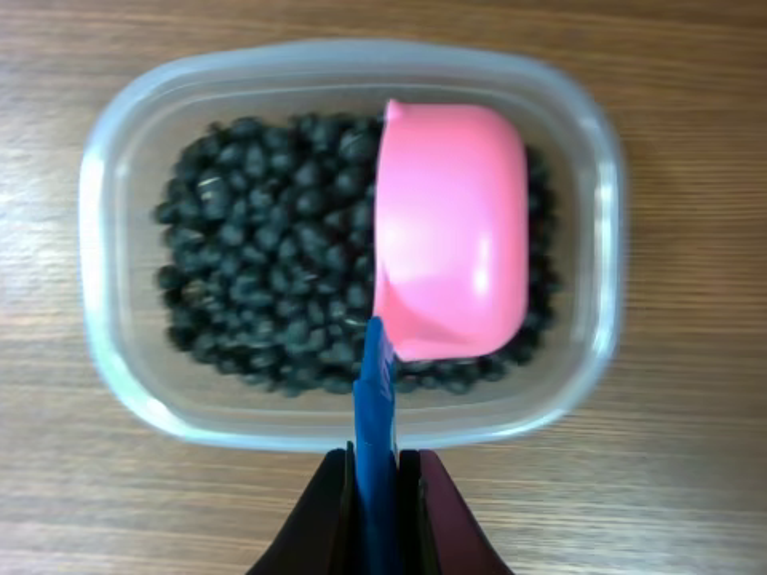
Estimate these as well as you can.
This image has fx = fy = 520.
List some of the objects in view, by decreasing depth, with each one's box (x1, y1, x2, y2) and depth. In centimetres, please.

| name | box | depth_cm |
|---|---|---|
| black bean | [166, 326, 195, 351] | 17.4 |
| black bean | [155, 265, 187, 291] | 17.3 |
| black bean | [153, 201, 179, 225] | 17.2 |
| black bean | [308, 117, 344, 152] | 17.0 |
| black bean | [229, 117, 264, 139] | 17.0 |
| black bean | [275, 297, 304, 318] | 17.0 |
| black bean | [262, 126, 294, 150] | 17.0 |
| black bean | [339, 129, 379, 165] | 17.0 |
| black bean | [216, 142, 246, 168] | 16.9 |
| black bean | [334, 166, 371, 198] | 16.9 |
| black bean | [219, 222, 246, 246] | 16.9 |
| black bean | [294, 160, 324, 187] | 16.9 |
| black bean | [244, 142, 268, 179] | 16.8 |
| black bean | [268, 149, 300, 176] | 16.8 |
| black bean | [324, 244, 352, 272] | 16.7 |
| black bean | [278, 236, 300, 260] | 16.7 |
| black bean | [294, 188, 326, 217] | 16.7 |
| black bean | [296, 220, 331, 249] | 16.6 |
| clear plastic container | [80, 40, 625, 452] | 15.2 |

